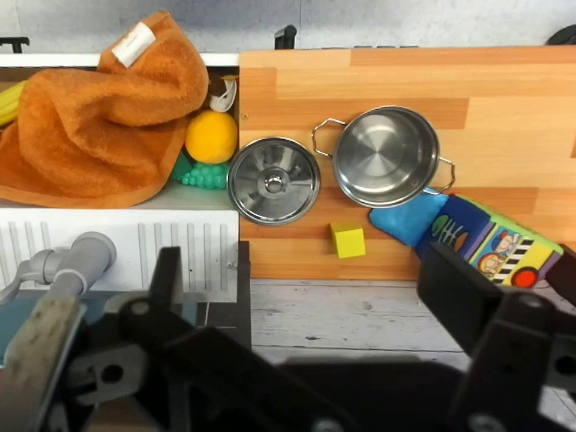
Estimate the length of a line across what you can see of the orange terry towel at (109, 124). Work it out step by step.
True span ≈ 17.1 cm
Edge pixels: (30, 78), (174, 163)
Span in the image = √((174 - 30)² + (163 - 78)²) = 167 px
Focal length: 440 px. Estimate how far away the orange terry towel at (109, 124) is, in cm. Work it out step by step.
Depth = focal length · true span / span in the image = 440 · 17.1 / 167 = 45.1 cm
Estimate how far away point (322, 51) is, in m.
0.42
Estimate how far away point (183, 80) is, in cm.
40.8
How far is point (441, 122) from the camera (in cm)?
43.8
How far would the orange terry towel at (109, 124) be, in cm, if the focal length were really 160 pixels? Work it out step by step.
Depth = focal length · true span / span in the image = 160 · 17.1 / 167 = 16.4 cm
